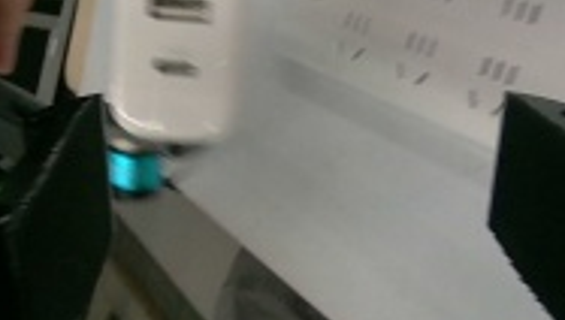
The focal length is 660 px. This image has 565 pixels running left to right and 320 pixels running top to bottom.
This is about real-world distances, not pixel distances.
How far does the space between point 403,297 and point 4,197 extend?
287 mm

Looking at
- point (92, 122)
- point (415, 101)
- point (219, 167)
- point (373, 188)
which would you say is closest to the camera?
point (92, 122)

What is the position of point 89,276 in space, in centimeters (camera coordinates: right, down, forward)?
(-2.8, 1.7, 9.4)

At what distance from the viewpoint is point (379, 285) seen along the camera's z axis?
0.351 meters

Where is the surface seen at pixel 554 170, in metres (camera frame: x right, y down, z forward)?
(0.037, 0.001, 0.094)

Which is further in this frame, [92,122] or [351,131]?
[351,131]

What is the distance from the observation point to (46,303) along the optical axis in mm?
78

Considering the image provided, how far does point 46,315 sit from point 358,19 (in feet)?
0.906

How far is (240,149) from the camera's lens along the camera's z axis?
1.454 ft

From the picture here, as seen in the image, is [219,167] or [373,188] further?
[219,167]

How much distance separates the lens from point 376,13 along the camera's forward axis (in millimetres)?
322

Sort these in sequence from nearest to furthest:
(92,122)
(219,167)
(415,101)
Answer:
(92,122), (415,101), (219,167)

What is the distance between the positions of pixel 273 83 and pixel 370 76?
109 millimetres

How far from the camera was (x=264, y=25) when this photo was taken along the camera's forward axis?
43.0 centimetres

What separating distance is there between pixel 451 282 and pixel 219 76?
19.9 cm

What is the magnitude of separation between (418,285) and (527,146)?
0.243m

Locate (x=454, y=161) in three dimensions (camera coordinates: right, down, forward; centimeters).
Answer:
(8.1, 0.0, 32.0)

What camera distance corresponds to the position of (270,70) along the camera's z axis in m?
0.423

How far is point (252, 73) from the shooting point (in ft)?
1.433

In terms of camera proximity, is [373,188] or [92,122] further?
[373,188]

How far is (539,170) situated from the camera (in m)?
0.098

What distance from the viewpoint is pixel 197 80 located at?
16.2 cm

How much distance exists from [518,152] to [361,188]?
0.260 m
